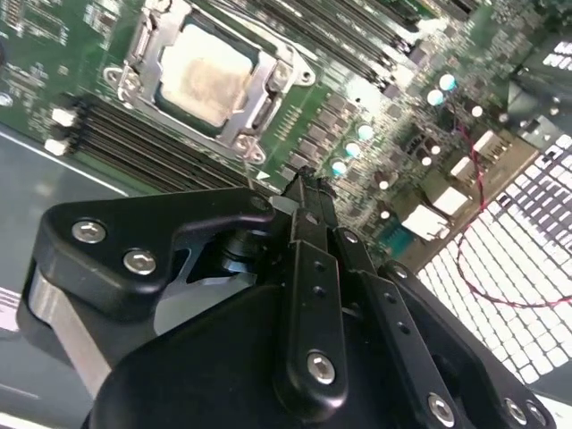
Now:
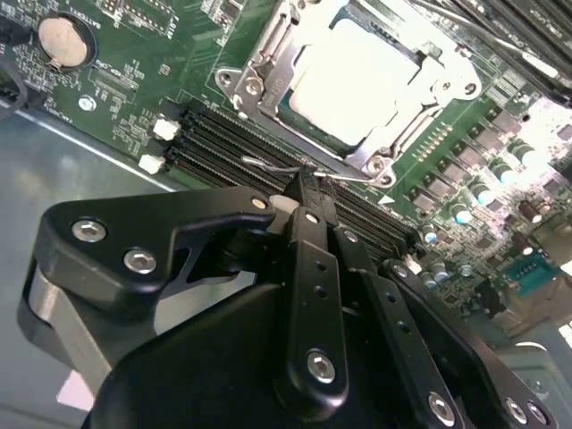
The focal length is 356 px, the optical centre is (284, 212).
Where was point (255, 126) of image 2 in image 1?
[142, 114]
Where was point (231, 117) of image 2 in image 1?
[121, 107]
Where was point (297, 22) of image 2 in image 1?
[157, 28]
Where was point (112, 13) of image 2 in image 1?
[15, 26]
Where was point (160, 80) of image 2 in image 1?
[61, 79]
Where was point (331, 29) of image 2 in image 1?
[181, 31]
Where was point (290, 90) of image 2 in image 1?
[160, 83]
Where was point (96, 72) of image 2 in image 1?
[8, 73]
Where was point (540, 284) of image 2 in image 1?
[404, 246]
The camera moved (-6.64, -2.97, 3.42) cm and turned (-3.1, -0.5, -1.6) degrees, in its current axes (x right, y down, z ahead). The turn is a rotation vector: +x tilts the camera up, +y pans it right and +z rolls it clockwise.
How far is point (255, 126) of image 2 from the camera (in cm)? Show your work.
Match in image 1: (142, 114)
Lens distortion: small
Corrected for the turn = (142, 114) rotated by (3.1, 0.5, 1.6) degrees = (146, 89)
Parallax in x = 146 - 255 = -109 px
Pixels from centre = 146 - 284 = -138 px
Depth = (focal length * move right - pixels from centre * move ahead) / parallax = (356 * (-6.64) - (-138) * 3.42) / (-109) = (-2363.84 - (-471.96)) / (-109) = -1891.88 / (-109) = 17.4 cm
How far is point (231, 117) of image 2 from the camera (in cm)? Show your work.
Match in image 1: (121, 107)
Lens distortion: small
Corrected for the turn = (121, 107) rotated by (3.1, 0.5, 1.6) degrees = (125, 82)
Parallax in x = 125 - 231 = -106 px
Pixels from centre = 125 - 284 = -159 px
Depth = (focal length * move right - pixels from centre * move ahead) / parallax = (356 * (-6.64) - (-159) * 3.42) / (-106) = (-2363.84 - (-543.78)) / (-106) = -1820.06 / (-106) = 17.2 cm
